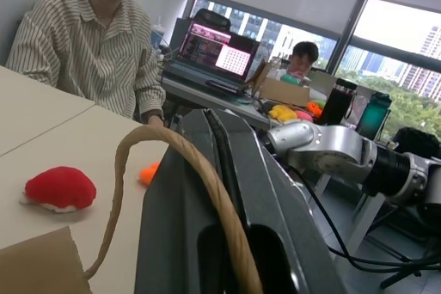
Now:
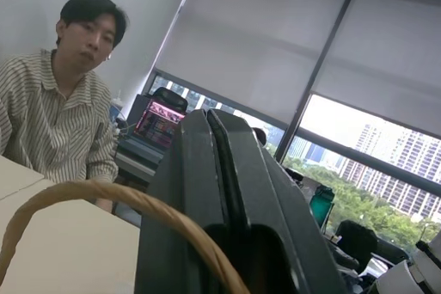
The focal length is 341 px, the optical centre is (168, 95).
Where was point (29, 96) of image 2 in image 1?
[71, 29]
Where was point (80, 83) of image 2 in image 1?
[118, 11]
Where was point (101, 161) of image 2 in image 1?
[149, 86]
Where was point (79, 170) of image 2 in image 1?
[128, 97]
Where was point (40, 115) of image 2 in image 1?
[84, 47]
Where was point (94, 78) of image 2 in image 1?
[131, 5]
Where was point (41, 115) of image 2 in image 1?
[85, 47]
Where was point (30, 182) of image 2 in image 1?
[83, 109]
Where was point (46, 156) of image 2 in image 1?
[96, 85]
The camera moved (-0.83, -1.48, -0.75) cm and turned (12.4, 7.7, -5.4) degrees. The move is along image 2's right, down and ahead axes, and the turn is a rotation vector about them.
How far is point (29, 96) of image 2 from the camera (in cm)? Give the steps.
Same point in image 1: (71, 29)
Lens distortion: small
With the camera's turn undone = (71, 29) rotated by (-12.4, -7.7, 5.4) degrees = (25, 91)
Parallax in y = 91 - 96 = -5 px, too small to triangulate
Estimated depth ~ 92.9 cm
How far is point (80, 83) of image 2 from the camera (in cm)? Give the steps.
Same point in image 1: (118, 11)
Lens distortion: small
With the camera's turn undone = (118, 11) rotated by (-12.4, -7.7, 5.4) degrees = (77, 79)
Parallax in y = 79 - 83 = -4 px, too small to triangulate
Estimated depth ~ 104.7 cm
